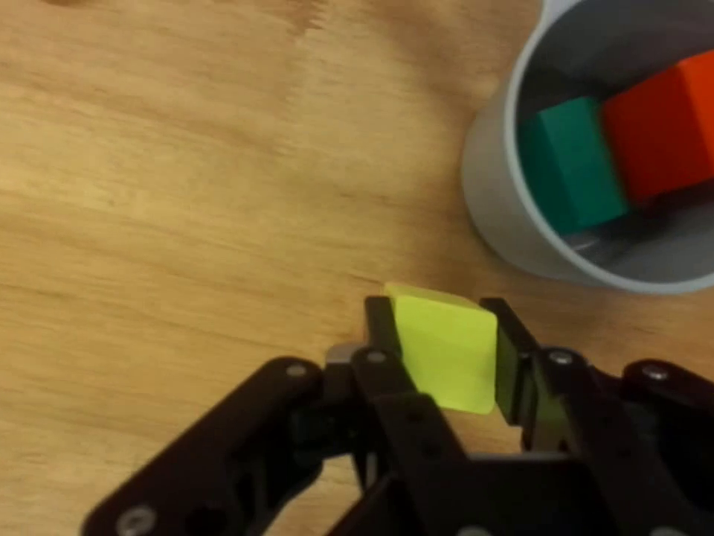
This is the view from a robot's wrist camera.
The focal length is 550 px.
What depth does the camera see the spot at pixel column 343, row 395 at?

Around 12.0 cm.

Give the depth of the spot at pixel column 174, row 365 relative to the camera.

Around 18.6 cm.

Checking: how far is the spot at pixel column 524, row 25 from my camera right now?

Around 20.9 cm.

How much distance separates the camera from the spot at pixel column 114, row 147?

Around 18.6 cm.

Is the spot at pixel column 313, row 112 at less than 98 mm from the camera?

No.

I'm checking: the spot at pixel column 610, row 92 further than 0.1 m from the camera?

Yes.

